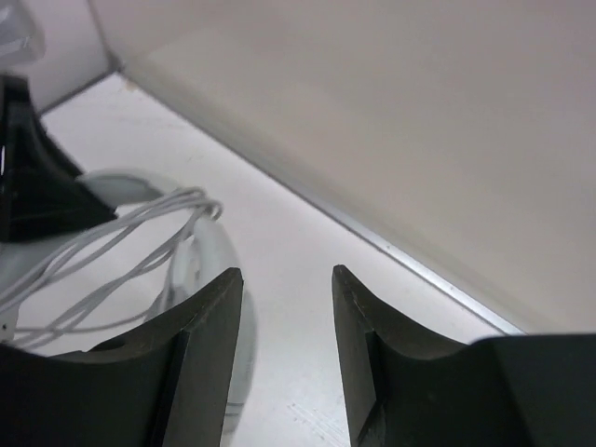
the spot at (417, 144) vs the spot at (434, 72) farther: the spot at (417, 144)
the spot at (249, 14) vs the spot at (414, 81) farther: the spot at (249, 14)
the spot at (507, 253) vs the spot at (516, 137) farther: the spot at (507, 253)
sensor-to-spot at (405, 112) distance: 0.47 meters
distance between the spot at (405, 112) and the spot at (434, 72): 0.07 meters
3D distance between the spot at (417, 144) and the spot at (516, 137): 0.12 meters
the spot at (507, 253) ↔ the spot at (249, 14) distance: 0.50 meters
